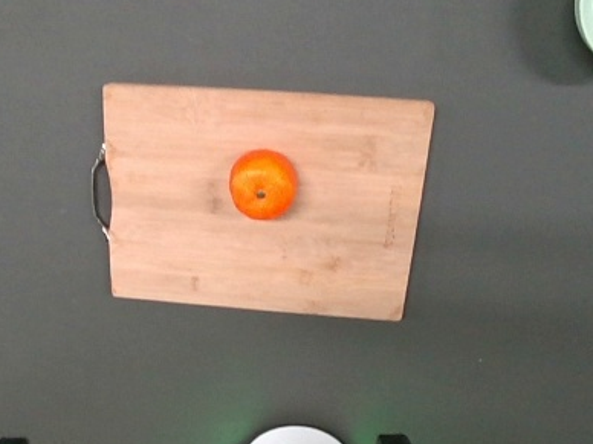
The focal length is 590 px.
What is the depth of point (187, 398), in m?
0.736
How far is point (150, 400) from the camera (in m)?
0.742
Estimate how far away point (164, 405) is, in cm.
74.3
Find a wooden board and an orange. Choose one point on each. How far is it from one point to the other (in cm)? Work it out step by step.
Wooden board: pixel (335, 258), depth ≈ 64.0 cm
Orange: pixel (263, 182), depth ≈ 56.1 cm
Offset in the image plane ≈ 10.9 cm
Depth offset = 64.0 - 56.1 = 7.9 cm
Total distance = √(offset in the image plane² + depth offset²) = √(10.9² + 7.9²) = 13.5 cm
